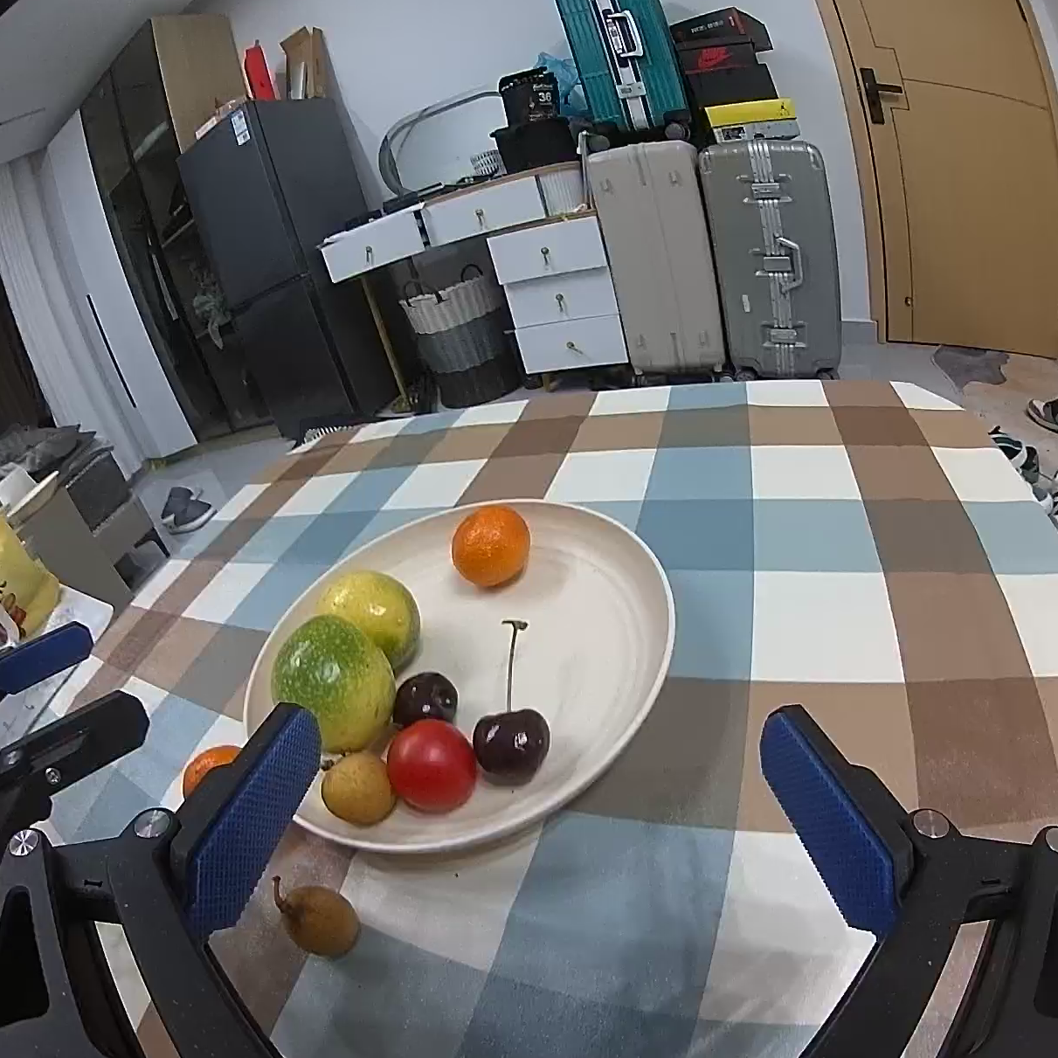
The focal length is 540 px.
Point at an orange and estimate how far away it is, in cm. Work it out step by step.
Location: (494, 535)
Edges: (462, 575), (521, 516)
Span in pixels = √((521 − 462)² + (575 − 516)²) = 83 px
Physical span ≈ 4.0 cm
Depth = focal length × physical span / span in pixels = 540 × 4.0 / 83 = 26.0 cm
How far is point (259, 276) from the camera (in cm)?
169.3
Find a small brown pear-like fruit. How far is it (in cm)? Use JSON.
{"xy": [323, 925], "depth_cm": 13.2}
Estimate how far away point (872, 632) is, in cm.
19.5
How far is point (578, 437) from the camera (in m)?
0.402
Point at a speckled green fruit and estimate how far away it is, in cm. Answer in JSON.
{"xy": [328, 668], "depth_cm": 17.4}
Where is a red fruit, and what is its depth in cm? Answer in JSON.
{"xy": [430, 759], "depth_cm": 16.8}
